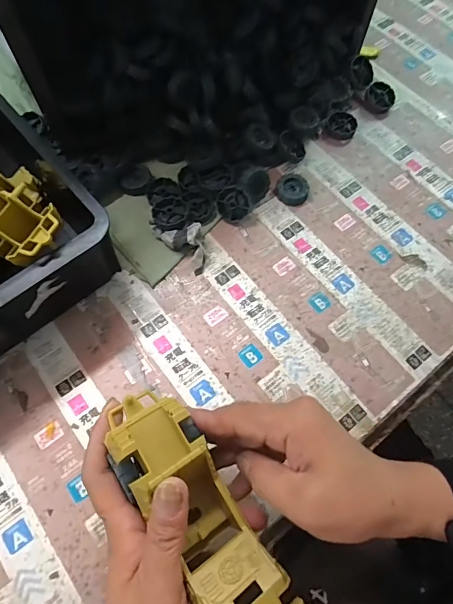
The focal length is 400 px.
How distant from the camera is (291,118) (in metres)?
0.49

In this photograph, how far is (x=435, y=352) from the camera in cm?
40.4

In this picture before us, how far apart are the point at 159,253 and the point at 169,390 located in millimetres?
150

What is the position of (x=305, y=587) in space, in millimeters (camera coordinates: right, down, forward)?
(61, 221, 310)

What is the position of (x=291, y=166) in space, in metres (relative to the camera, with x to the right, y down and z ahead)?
(0.081, -0.169, 0.499)

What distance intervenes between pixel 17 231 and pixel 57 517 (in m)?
0.24

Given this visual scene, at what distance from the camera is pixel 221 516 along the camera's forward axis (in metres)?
0.27

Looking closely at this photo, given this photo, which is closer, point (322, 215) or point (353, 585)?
point (353, 585)

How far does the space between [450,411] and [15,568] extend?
1.03 metres

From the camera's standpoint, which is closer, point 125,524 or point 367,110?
point 125,524

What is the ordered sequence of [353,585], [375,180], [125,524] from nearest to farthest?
[125,524], [353,585], [375,180]

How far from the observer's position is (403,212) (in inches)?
18.45

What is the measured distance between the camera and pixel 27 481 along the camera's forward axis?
347mm

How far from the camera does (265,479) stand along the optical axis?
0.25 meters

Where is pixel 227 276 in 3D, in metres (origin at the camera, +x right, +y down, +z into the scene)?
(0.001, -0.028, 0.434)

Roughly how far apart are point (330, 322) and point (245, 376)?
0.11 meters

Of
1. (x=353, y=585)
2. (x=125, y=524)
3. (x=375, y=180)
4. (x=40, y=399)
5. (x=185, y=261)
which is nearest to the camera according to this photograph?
(x=125, y=524)

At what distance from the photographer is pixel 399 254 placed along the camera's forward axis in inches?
17.73

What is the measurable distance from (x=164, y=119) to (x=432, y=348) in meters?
0.39

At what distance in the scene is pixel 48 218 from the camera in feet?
1.03

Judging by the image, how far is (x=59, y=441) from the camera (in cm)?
36.1

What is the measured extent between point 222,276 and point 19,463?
0.26m

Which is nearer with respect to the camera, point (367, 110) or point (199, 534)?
point (199, 534)
